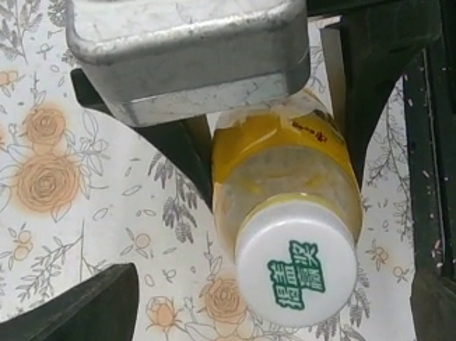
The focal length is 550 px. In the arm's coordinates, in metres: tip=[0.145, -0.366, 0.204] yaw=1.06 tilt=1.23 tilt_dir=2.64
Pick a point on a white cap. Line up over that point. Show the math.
White cap: at (295, 250)
Going straight down, the gripper lands at: (275, 280)
Offset right in the image ≈ 0.006 m
Offset up in the image ≈ 0.002 m
Image right, in the arm's axes = (cos(yaw), sin(yaw)) = (cos(1.06), sin(1.06)) = (0.489, 0.872)
Image up, in the arm's axes = (-sin(yaw), cos(yaw)) = (-0.872, 0.489)
Move = offset right · image right + offset up · image up = 0.006 · (0.489, 0.872) + 0.002 · (-0.872, 0.489) = (0.001, 0.006) m
New position = tip + move = (0.145, -0.366) + (0.001, 0.006) = (0.146, -0.360) m
Length of the move = √(0.001² + 0.006²) = 0.006 m
Lined up before moving (within 0.02 m)? 0.006 < 0.02, so yes
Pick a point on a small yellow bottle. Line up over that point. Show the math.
Small yellow bottle: at (273, 175)
Going straight down, the gripper lands at: (275, 280)
Offset right in the image ≈ -0.001 m
Offset up in the image ≈ 0.030 m
Image right, in the arm's axes = (cos(yaw), sin(yaw)) = (cos(1.06), sin(1.06)) = (0.489, 0.872)
Image up, in the arm's axes = (-sin(yaw), cos(yaw)) = (-0.872, 0.489)
Move = offset right · image right + offset up · image up = -0.001 · (0.489, 0.872) + 0.030 · (-0.872, 0.489) = (-0.027, 0.014) m
New position = tip + move = (0.145, -0.366) + (-0.027, 0.014) = (0.118, -0.352) m
Length of the move = √((-0.027)² + 0.014²) = 0.030 m
Lined up before moving (within 0.02 m)? 0.030 ≥ 0.02, so no
